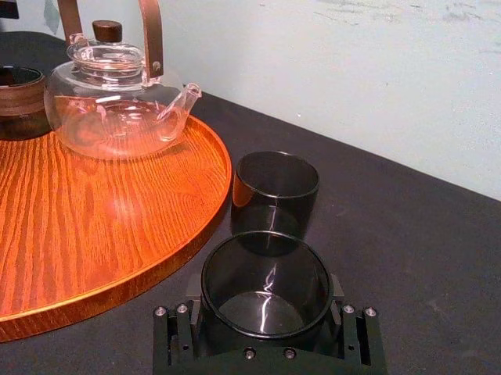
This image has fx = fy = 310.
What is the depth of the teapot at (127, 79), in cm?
29.8
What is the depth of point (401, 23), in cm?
34.1
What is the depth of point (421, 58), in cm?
34.4
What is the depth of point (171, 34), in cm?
52.8
